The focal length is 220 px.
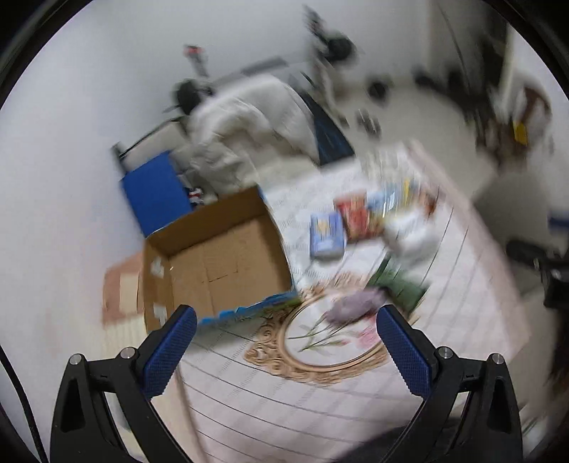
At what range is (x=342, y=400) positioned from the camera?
331mm

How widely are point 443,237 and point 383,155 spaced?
29.4 cm

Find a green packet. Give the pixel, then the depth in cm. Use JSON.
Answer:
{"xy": [398, 285], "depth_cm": 36.5}

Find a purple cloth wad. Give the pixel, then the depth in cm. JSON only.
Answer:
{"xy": [356, 303], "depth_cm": 37.5}

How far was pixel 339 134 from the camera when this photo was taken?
1.464m

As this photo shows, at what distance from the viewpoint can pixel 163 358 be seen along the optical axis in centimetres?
7.6

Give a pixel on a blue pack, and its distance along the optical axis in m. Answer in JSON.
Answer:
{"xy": [325, 237], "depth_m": 0.464}

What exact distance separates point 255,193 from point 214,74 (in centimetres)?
173.2

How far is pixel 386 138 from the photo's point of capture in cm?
152.7

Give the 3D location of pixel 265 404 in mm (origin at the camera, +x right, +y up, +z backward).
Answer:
(-40, -335, -358)

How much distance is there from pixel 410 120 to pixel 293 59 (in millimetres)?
1221

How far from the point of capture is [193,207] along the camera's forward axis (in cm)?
101.0

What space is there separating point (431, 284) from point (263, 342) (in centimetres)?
37.6

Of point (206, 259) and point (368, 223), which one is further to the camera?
point (206, 259)

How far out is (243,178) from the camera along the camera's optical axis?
1.032m

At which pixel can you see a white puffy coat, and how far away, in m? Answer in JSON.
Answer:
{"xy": [249, 132], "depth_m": 0.882}

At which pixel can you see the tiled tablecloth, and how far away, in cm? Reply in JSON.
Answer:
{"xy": [320, 402], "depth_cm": 33.9}

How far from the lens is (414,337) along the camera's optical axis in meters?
0.079

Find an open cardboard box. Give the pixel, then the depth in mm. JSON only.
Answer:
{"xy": [213, 260], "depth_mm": 525}

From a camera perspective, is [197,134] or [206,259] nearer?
[206,259]

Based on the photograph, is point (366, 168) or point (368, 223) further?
point (366, 168)

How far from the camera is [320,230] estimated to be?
1.558 ft

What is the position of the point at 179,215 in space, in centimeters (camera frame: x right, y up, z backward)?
(-49.9, 12.4, -94.8)
